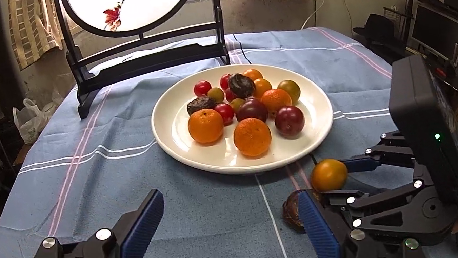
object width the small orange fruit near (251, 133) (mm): 43
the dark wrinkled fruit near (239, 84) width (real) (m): 0.041
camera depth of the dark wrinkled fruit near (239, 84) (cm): 28.7
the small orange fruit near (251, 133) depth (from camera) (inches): 8.9
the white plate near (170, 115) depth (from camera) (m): 0.303
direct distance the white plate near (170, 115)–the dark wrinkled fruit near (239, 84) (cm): 11.3
